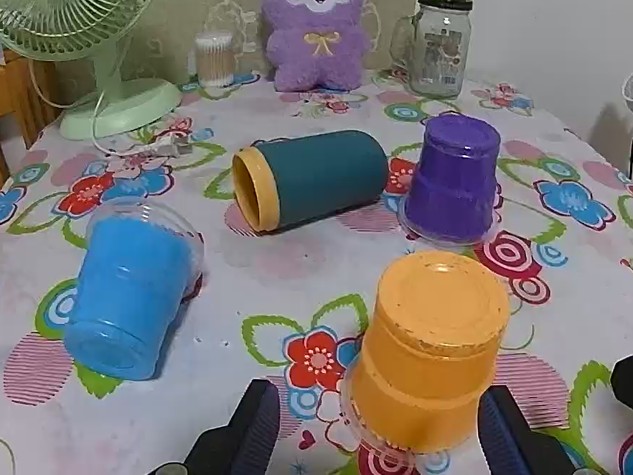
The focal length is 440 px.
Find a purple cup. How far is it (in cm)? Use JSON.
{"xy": [453, 180], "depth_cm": 28.8}
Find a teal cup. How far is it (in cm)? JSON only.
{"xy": [310, 187], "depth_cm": 30.1}
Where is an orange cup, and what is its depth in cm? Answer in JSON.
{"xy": [428, 349], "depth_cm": 15.4}
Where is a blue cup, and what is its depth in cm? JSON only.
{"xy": [127, 292], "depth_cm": 19.6}
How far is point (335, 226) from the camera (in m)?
0.328
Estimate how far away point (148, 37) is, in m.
0.515
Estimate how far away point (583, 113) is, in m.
0.807
